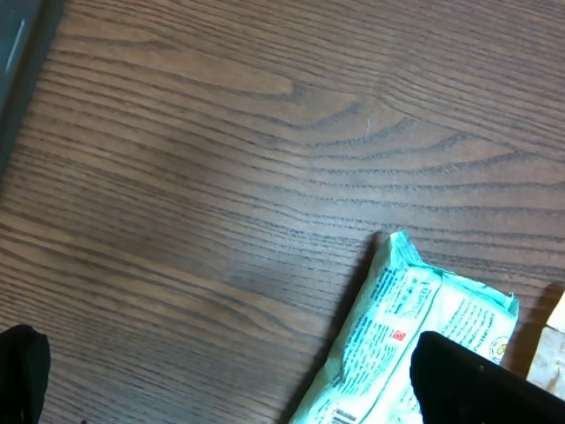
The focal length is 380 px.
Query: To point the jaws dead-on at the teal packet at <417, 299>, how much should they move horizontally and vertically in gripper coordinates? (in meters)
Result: 0.092 right / 0.045 down
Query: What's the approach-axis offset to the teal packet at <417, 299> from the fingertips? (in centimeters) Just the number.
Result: 7.4
